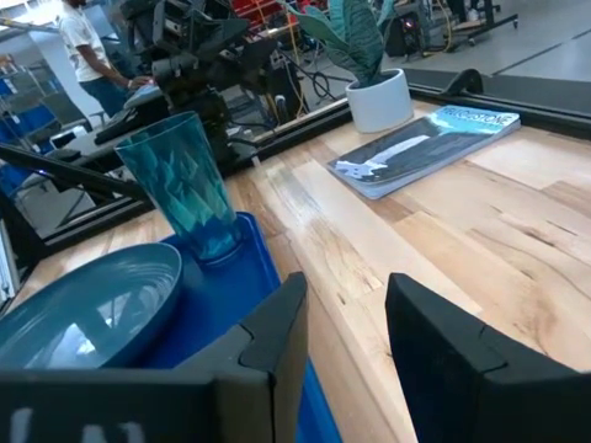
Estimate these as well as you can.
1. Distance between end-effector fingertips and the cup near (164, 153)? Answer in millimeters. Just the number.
314
